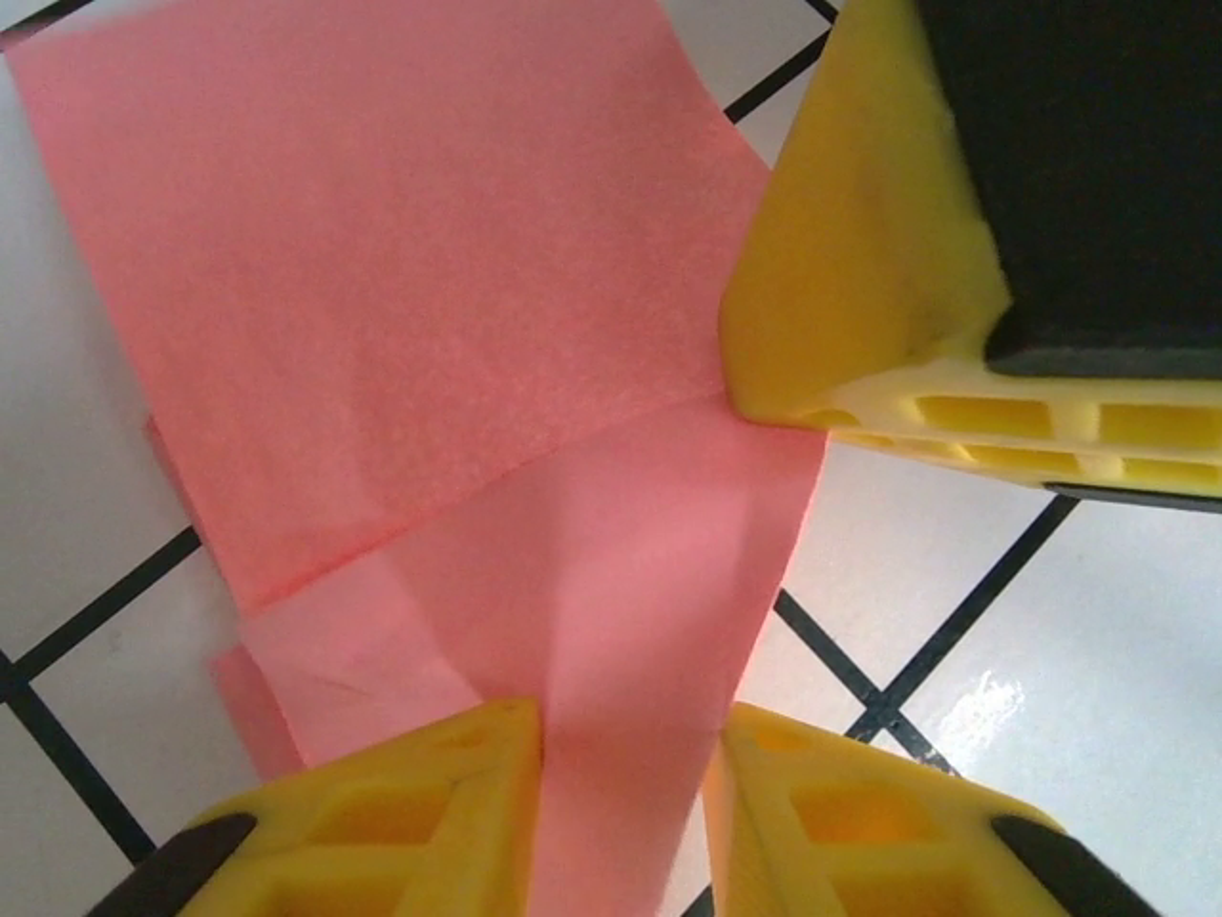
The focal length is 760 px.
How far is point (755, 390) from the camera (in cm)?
8.4
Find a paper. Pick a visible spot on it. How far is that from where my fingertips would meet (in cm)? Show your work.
Where the fingertips would meet: at (618, 738), depth: about 9.4 cm
Paper: at (409, 243), depth: about 13.9 cm
Forward = object depth - fingertip depth = 13.9 - 9.4 = 4.5 cm
Right of the fingertips: about -3.8 cm
Down from the fingertips: about -7.5 cm
Straight-line distance = sqrt(forward^2 + right^2 + down^2) = sqrt(4.5^2 + (-3.8)^2 + (-7.5)^2) = 9.5 cm
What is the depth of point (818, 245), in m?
0.07
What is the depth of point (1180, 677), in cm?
13.7
